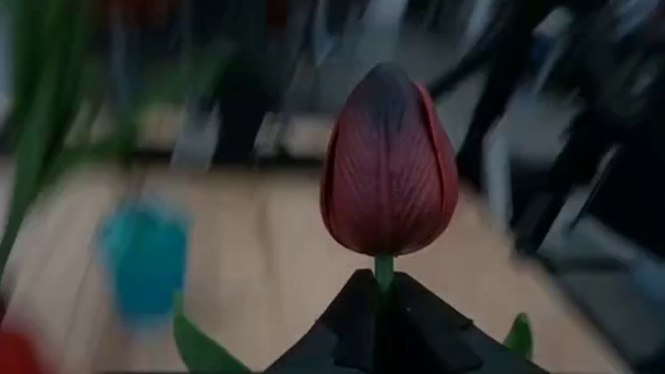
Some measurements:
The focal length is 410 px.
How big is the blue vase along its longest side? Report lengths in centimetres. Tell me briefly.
10.0 centimeters or so.
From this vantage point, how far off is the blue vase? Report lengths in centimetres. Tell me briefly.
Looks like 30.8 centimeters.
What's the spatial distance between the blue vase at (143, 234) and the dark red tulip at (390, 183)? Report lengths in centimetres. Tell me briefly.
Looks like 27.3 centimeters.
